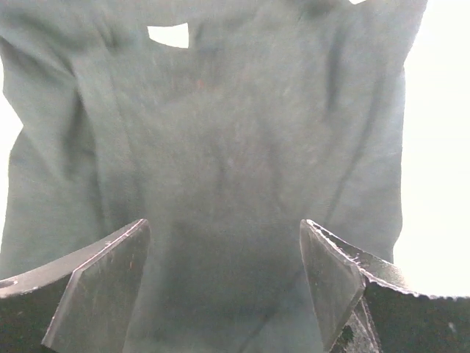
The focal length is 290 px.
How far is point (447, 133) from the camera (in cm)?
19.6
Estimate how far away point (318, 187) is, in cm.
19.0
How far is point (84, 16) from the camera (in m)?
0.208
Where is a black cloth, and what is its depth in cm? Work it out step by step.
Location: (250, 132)
Endpoints: (9, 176), (399, 176)
Apparent size = 399 - 9 = 390 px
Physical size ≈ 26.3 cm
Depth = focal length * physical size / apparent size = 290 * 26.3 / 390 = 19.6 cm
